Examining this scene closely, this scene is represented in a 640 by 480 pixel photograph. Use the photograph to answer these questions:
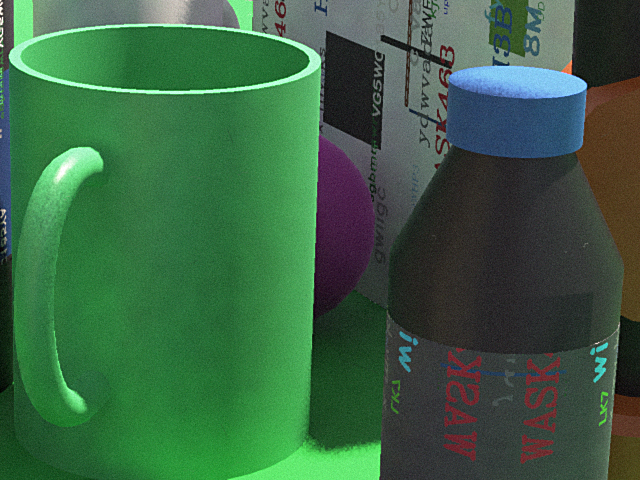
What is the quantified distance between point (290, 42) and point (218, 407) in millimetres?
108

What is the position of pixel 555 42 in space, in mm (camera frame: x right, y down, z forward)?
(67, -56, 582)

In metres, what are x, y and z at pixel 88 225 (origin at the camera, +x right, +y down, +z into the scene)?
(-0.060, -0.004, 0.532)

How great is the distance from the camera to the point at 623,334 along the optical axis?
52.6cm

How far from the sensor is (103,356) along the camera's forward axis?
1.777 ft

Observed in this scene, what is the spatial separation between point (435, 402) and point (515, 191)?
5.0cm

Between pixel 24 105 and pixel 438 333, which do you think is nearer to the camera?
pixel 438 333

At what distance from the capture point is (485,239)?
43.3 cm

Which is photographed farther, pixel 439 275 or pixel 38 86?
pixel 38 86

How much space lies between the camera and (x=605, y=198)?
0.50 meters

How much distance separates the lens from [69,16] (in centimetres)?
67.8

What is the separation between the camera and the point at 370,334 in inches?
26.26

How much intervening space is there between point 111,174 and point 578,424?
148 millimetres

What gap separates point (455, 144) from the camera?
440 mm

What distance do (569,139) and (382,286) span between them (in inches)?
10.12

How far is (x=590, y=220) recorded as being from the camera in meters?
0.44
